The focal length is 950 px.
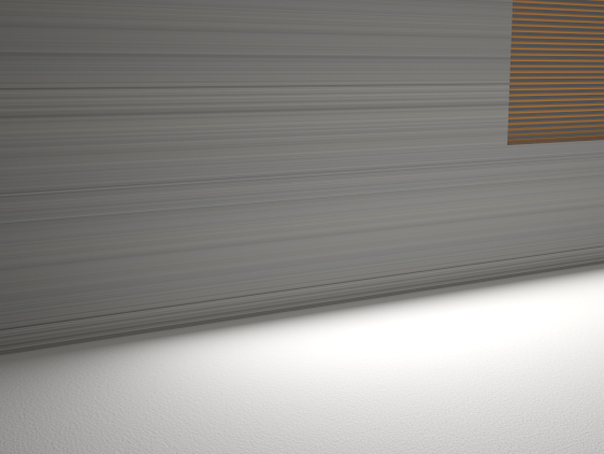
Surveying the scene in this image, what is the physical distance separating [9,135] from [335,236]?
1.49 meters

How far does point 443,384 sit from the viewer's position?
3.22m

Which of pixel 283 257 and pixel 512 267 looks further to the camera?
pixel 512 267

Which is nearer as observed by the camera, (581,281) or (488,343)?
(488,343)

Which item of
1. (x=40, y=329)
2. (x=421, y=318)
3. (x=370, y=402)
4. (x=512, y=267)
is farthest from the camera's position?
(x=512, y=267)

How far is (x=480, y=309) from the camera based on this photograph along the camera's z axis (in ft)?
13.7

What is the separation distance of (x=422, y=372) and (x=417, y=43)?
1612 mm

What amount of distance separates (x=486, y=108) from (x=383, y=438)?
7.22 ft

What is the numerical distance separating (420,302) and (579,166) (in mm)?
1288

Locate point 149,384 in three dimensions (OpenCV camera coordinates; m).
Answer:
(-0.51, 0.52, 3.19)

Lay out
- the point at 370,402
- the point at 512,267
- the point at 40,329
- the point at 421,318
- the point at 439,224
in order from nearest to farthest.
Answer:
the point at 370,402 → the point at 40,329 → the point at 421,318 → the point at 439,224 → the point at 512,267

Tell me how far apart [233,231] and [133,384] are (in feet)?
3.01

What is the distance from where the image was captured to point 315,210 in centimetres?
409

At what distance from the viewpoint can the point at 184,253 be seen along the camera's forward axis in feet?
12.5

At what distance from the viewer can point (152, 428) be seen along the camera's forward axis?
2819mm

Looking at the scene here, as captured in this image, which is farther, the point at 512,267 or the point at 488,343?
the point at 512,267

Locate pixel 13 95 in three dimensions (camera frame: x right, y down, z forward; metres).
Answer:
(-1.02, -0.47, 3.34)

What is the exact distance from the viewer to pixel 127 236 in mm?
3660

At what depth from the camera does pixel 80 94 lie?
3.47 metres

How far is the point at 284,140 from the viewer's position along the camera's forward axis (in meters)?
3.96

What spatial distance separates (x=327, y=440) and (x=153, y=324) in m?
1.24

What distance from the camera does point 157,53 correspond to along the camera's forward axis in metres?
3.60

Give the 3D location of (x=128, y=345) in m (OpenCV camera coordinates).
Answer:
(-0.65, 0.45, 3.60)
